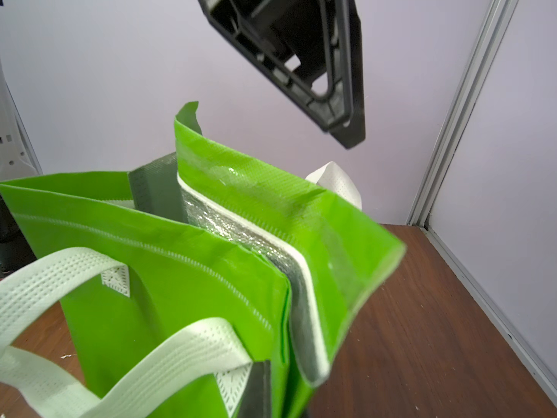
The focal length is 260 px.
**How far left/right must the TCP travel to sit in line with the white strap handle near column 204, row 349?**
left: 0.8 in

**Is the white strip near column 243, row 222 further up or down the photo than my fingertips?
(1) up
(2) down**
1

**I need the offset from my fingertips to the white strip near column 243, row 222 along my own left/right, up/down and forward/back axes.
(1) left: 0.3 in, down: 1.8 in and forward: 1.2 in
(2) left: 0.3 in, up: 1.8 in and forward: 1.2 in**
2

